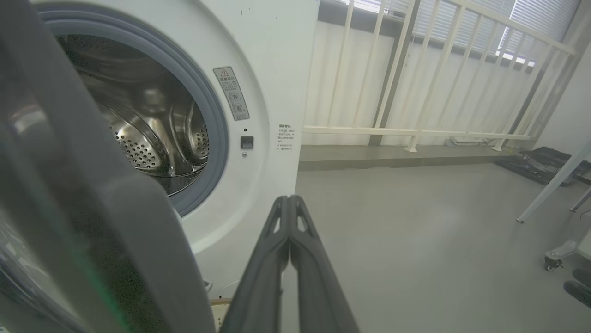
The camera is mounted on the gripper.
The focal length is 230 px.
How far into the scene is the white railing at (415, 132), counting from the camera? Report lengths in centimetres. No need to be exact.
151

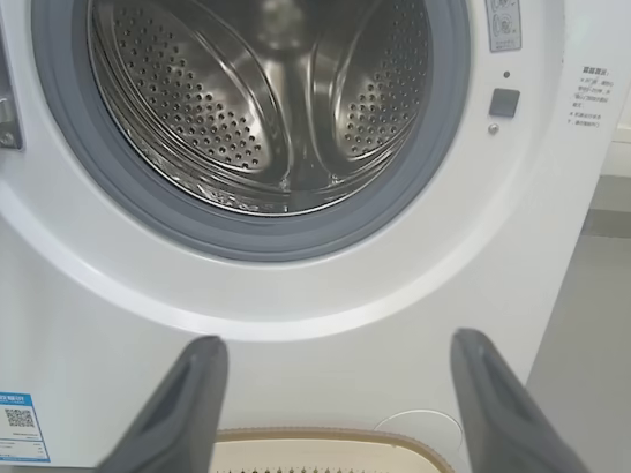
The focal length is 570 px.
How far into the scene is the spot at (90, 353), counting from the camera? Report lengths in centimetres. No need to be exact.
55

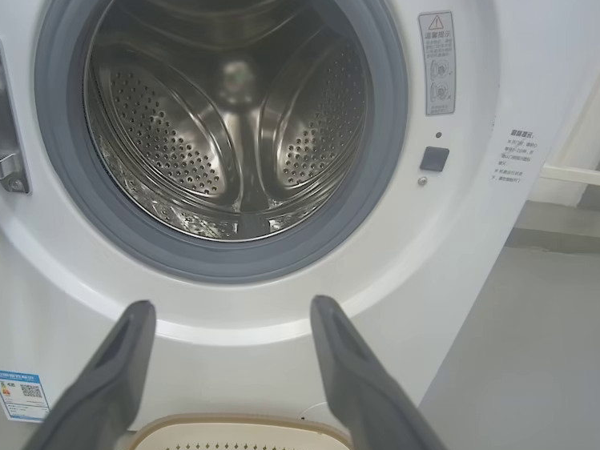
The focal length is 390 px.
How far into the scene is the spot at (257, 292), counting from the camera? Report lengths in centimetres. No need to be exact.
44

